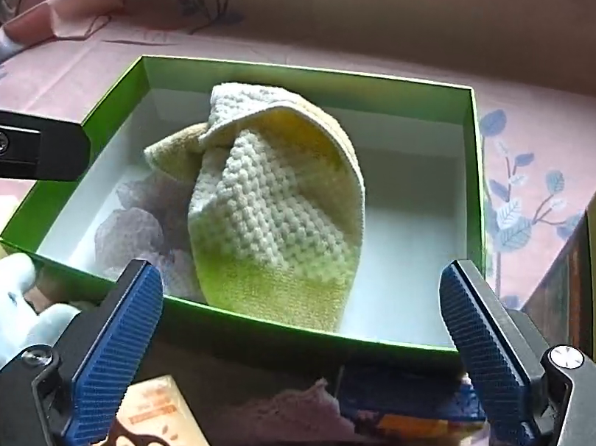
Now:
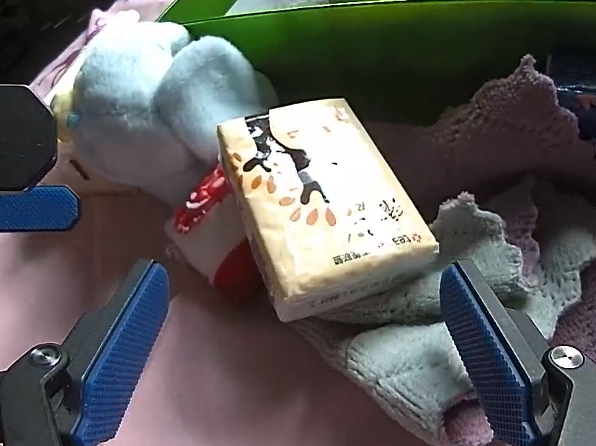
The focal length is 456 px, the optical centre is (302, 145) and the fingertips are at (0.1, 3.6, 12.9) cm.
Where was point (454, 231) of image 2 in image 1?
out of view
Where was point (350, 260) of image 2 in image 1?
out of view
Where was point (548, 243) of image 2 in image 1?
out of view
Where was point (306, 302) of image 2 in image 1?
out of view
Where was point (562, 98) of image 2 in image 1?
[345, 410]
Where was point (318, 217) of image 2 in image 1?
out of view
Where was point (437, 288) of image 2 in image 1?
out of view
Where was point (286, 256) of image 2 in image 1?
out of view
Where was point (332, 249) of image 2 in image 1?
out of view
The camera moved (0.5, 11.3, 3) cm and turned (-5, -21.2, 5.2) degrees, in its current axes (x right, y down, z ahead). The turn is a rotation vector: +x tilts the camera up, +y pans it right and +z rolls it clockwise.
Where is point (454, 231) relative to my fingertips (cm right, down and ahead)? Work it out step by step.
In image 1: out of view, so can't triangulate
Depth by eye ≈ 14.3 cm
Right of the camera ≈ 5.0 cm
Down from the camera ≈ 2.8 cm
From the fingertips = (right, down, depth) - fingertips = (5.0, 2.8, 14.3) - (0.1, 3.6, 12.9) = (4.9, -0.8, 1.4) cm
Between the fingers? no
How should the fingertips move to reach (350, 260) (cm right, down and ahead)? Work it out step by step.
In image 1: out of view, so can't triangulate
Depth by eye ≈ 12.5 cm
Right of the camera = (x - centre x) · depth / focal length = (350 - 302) · 12.5 / 456 = 1.3 cm
Down from the camera = (y - centre y) · depth / focal length = (260 - 145) · 12.5 / 456 = 3.2 cm
From the fingertips = (right, down, depth) - fingertips = (1.3, 3.2, 12.5) - (0.1, 3.6, 12.9) = (1.2, -0.4, -0.4) cm
Between the fingers? yes
